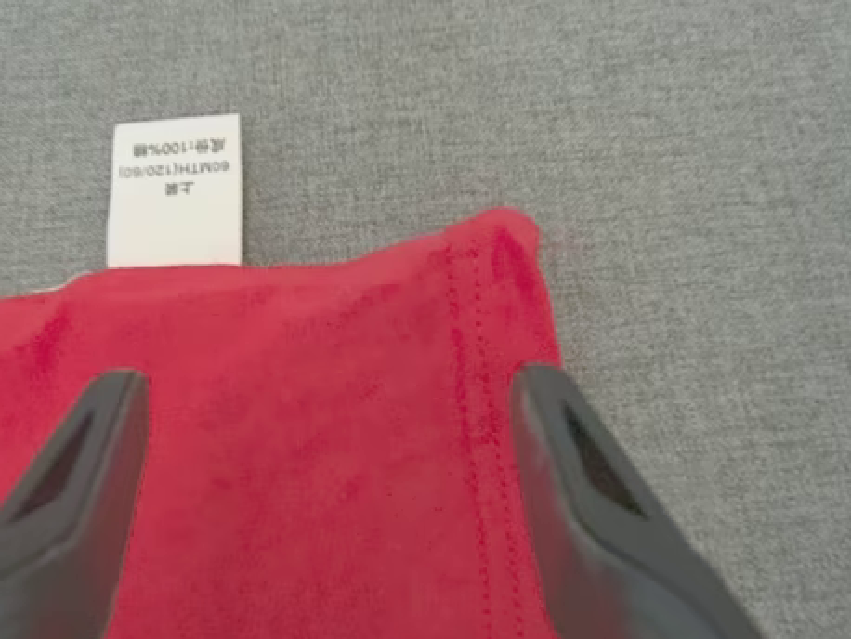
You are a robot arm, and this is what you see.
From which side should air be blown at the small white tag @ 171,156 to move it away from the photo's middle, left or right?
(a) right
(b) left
a
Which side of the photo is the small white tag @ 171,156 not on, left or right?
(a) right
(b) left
a
